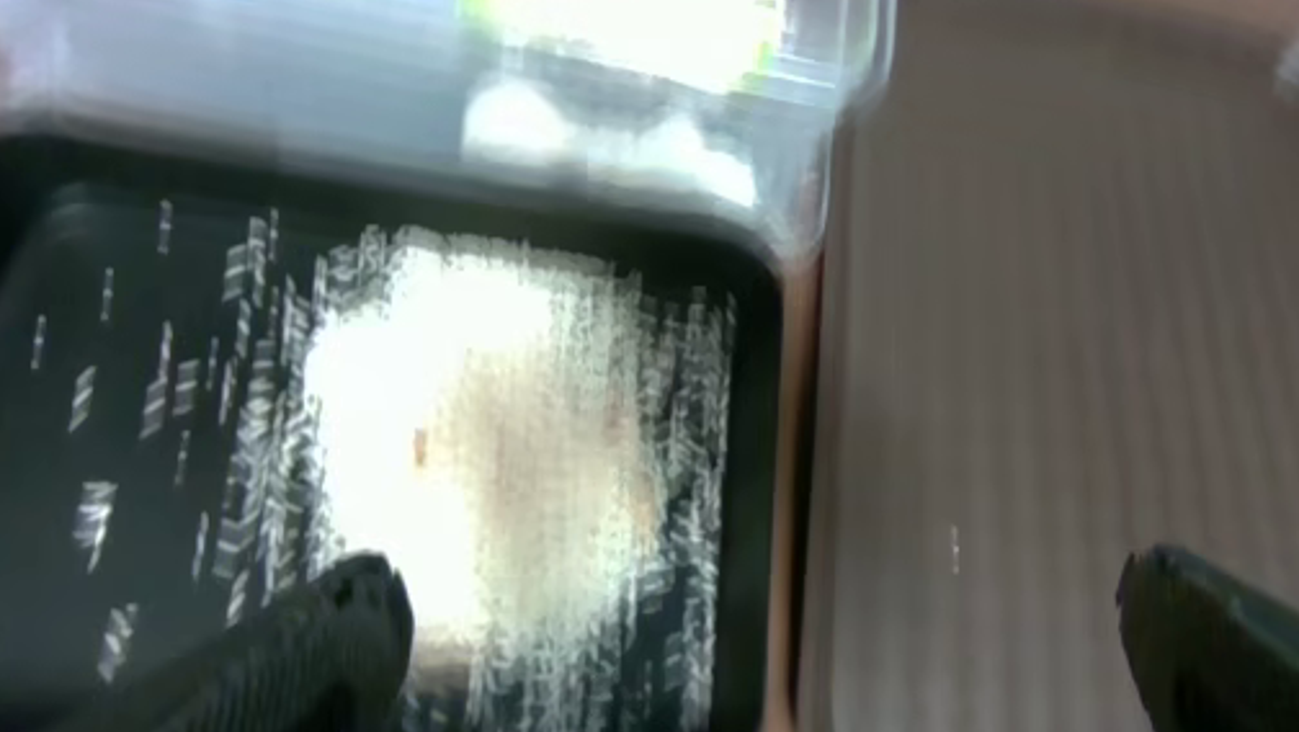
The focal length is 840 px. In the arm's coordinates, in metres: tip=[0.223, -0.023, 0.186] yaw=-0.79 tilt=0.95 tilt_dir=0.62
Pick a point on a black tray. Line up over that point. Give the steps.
Black tray: pixel (45, 204)
Where the gripper would land: (615, 674)
Gap right in the picture: about -0.209 m
Gap up in the picture: about 0.144 m
Picture right, in the arm's axes = (cos(yaw), sin(yaw)) = (cos(-0.79), sin(-0.79)) = (0.704, -0.710)
Picture up, in the arm's axes = (-sin(yaw), cos(yaw)) = (0.710, 0.704)
Move = gap right * picture right + gap up * picture up = -0.209 * (0.704, -0.710) + 0.144 * (0.710, 0.704) = (-0.045, 0.250) m
Target = tip + move = (0.223, -0.023) + (-0.045, 0.250) = (0.178, 0.227) m
Distance to move = sqrt((-0.045)^2 + 0.250^2) = 0.254 m
Lined up to begin with (within 0.02 m)? 0.254 >= 0.02, so no
